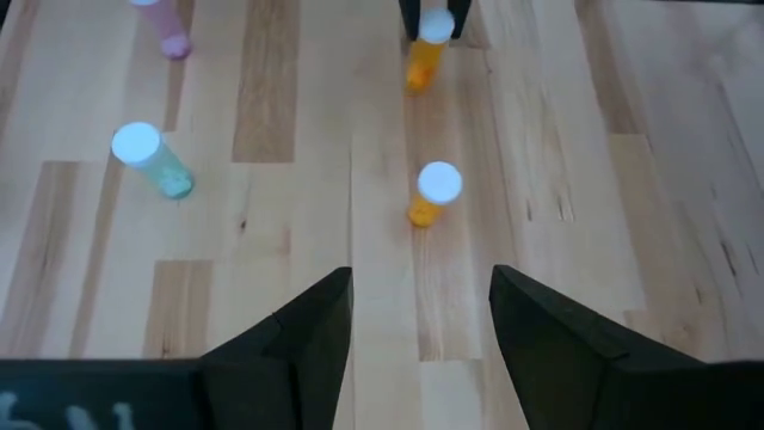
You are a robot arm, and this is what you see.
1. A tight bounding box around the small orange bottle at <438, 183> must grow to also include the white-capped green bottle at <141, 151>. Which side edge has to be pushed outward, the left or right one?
left
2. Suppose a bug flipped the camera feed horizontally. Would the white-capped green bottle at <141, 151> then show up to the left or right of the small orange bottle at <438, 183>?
right
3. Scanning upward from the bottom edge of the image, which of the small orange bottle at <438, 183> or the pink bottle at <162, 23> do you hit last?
the pink bottle
